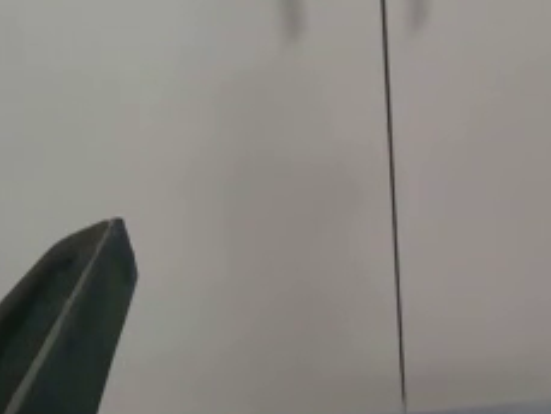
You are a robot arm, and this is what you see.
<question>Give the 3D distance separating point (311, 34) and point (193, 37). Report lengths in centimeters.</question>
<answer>7.5</answer>
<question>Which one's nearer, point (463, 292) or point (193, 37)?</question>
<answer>point (193, 37)</answer>
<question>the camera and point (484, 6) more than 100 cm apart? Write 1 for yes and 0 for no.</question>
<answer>0</answer>
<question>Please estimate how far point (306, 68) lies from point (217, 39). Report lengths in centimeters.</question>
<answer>6.0</answer>
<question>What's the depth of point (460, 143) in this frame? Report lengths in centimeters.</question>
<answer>56.2</answer>
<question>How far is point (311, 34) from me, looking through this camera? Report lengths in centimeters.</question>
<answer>51.4</answer>
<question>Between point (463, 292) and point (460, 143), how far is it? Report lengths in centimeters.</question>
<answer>15.0</answer>
